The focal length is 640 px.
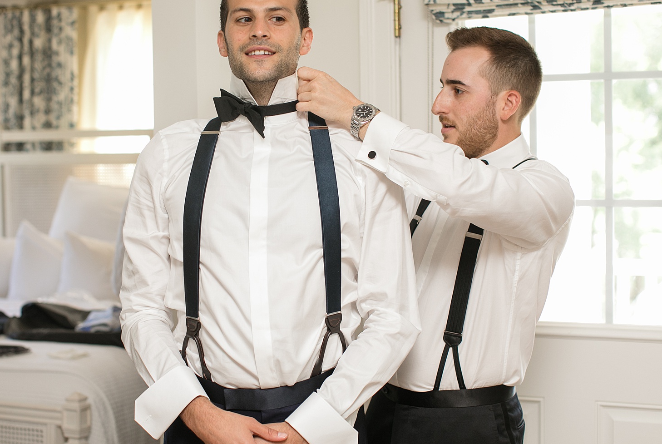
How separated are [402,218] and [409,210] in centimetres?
33

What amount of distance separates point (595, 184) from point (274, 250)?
1240 millimetres

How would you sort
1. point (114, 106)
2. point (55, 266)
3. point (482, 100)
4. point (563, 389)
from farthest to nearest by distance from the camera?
point (114, 106)
point (55, 266)
point (563, 389)
point (482, 100)

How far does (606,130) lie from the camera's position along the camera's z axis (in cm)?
206

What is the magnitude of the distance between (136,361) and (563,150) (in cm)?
146

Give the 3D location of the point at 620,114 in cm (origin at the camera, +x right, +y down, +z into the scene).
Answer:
(90, -33, 205)

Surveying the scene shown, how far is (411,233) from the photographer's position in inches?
62.2

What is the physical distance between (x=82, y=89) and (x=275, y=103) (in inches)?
145

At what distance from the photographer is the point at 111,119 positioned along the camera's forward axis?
4.53m

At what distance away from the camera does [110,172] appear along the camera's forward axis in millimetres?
4372

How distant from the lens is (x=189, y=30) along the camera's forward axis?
5.74 ft

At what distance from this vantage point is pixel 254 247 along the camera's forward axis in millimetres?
1279

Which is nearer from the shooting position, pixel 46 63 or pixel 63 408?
pixel 63 408

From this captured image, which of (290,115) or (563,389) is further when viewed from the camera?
(563,389)

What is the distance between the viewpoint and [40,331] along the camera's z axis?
283 centimetres

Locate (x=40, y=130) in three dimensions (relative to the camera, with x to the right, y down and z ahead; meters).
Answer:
(-2.08, -0.66, 4.53)

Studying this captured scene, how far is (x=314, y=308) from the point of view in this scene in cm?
128

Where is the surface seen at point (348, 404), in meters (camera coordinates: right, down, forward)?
(0.03, 0.34, 1.22)

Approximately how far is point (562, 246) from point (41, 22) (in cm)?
423

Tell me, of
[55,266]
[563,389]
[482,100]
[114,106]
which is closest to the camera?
[482,100]

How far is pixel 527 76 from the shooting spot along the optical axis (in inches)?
60.1

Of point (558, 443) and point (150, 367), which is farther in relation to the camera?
point (558, 443)

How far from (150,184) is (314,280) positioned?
16.0 inches
